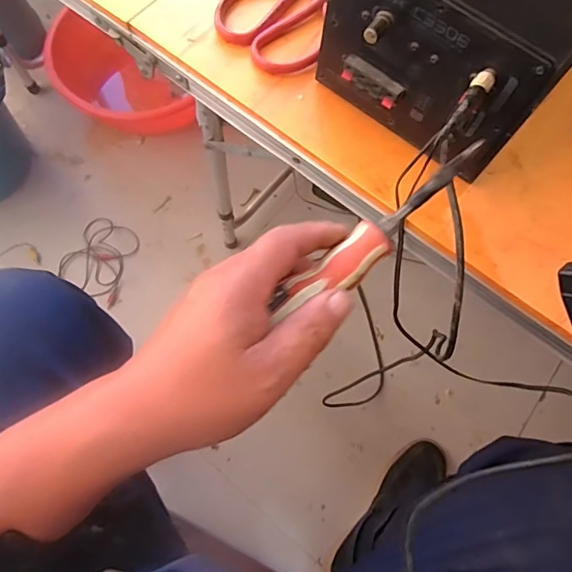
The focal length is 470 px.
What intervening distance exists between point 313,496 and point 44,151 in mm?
869

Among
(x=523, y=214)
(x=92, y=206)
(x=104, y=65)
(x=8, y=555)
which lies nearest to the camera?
(x=8, y=555)

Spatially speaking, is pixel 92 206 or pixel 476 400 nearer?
pixel 476 400

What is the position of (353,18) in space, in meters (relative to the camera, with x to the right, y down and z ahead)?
(0.047, -0.189, 0.317)

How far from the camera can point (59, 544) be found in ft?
0.809

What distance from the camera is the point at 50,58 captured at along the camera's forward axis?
0.886 meters

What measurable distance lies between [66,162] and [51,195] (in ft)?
0.247

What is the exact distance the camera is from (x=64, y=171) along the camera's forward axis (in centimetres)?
94.6

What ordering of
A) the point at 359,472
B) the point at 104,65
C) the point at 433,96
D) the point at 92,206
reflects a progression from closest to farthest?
the point at 433,96 → the point at 359,472 → the point at 92,206 → the point at 104,65

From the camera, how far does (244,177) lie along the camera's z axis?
942mm

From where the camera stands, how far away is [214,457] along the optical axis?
80.9cm

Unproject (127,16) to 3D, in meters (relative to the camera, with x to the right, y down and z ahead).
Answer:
(-0.145, -0.248, 0.413)

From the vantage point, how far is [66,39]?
2.966 ft

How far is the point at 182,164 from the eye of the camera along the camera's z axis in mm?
968

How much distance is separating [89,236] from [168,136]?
10.48 inches

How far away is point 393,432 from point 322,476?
5.62 inches

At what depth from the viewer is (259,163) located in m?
0.935

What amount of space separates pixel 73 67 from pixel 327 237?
3.068 ft

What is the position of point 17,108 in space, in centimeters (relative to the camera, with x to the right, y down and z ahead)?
(-56.9, -37.9, 97.0)

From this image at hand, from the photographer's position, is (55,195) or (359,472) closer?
(359,472)

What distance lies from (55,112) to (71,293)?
2.553 feet

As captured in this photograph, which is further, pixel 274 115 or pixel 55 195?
pixel 55 195

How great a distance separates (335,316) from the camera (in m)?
0.243
